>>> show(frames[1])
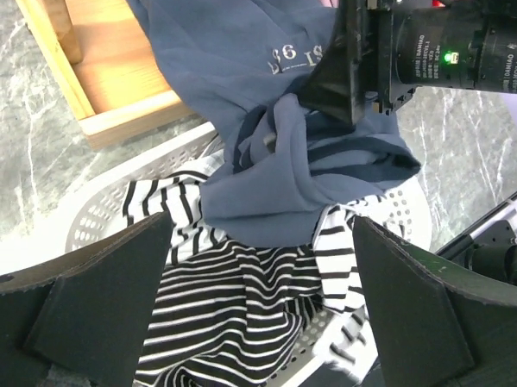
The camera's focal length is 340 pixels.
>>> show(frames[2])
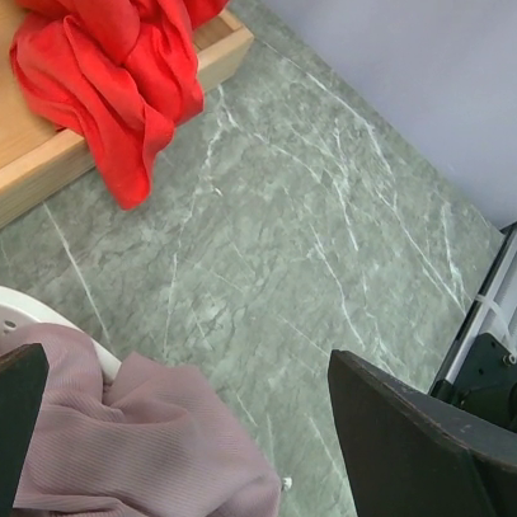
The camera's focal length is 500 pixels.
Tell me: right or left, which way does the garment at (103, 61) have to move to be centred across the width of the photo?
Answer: right
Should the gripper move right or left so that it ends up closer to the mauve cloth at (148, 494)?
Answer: left
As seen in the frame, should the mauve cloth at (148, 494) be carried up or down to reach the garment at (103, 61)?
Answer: up
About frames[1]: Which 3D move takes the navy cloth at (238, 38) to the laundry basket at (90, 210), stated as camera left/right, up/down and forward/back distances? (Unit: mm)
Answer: left by 114 millimetres, down by 177 millimetres, back by 80 millimetres
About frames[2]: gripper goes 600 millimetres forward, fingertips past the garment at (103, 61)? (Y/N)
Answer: Y
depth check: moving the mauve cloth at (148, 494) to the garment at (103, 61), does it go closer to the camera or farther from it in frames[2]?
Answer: farther
